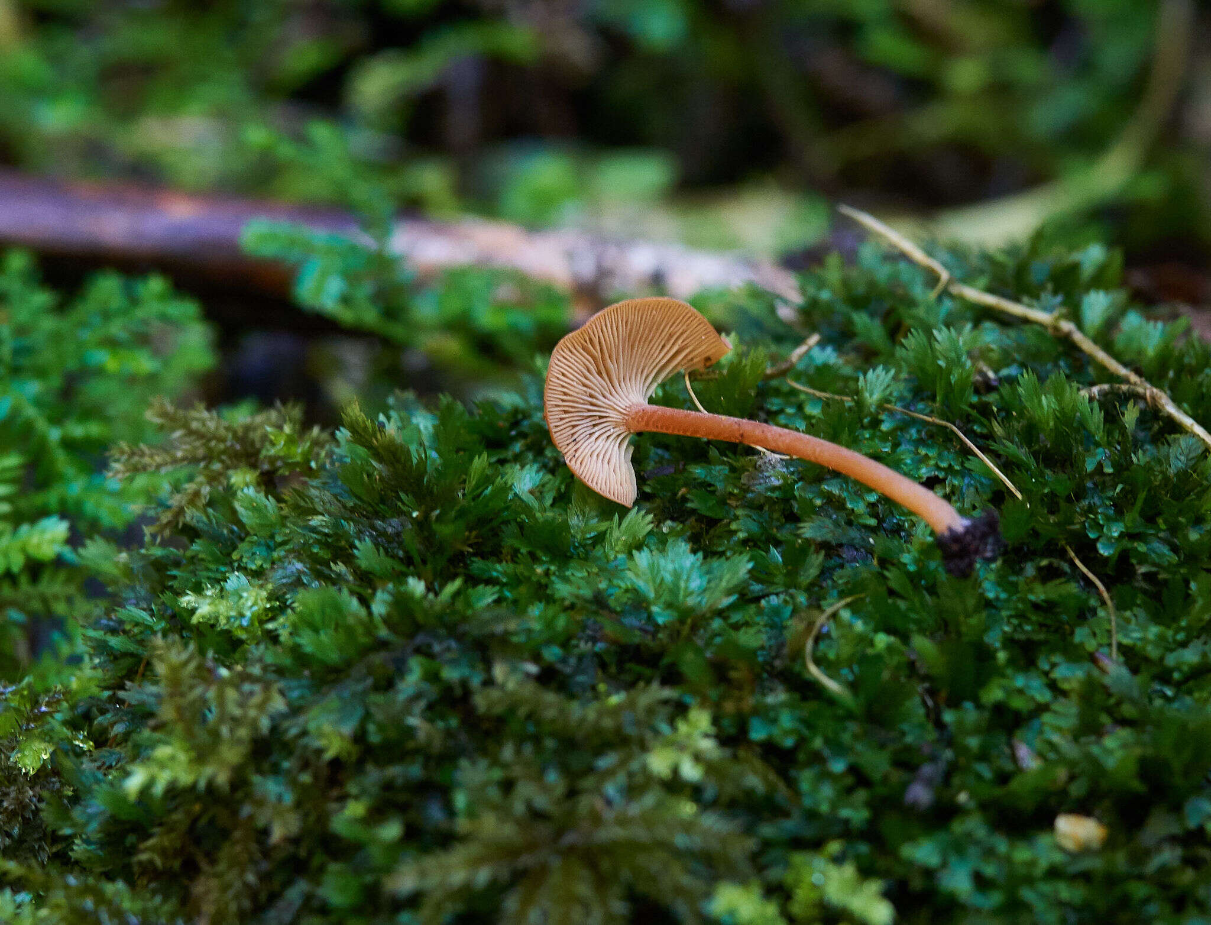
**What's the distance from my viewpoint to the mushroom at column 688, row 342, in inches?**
4.7 in

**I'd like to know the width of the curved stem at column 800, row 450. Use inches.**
0.1 in

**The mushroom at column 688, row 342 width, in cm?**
2.0 cm

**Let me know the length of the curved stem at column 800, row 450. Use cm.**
3.6 cm

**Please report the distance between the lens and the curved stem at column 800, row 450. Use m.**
0.109 m

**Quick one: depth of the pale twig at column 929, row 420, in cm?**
11.5 cm

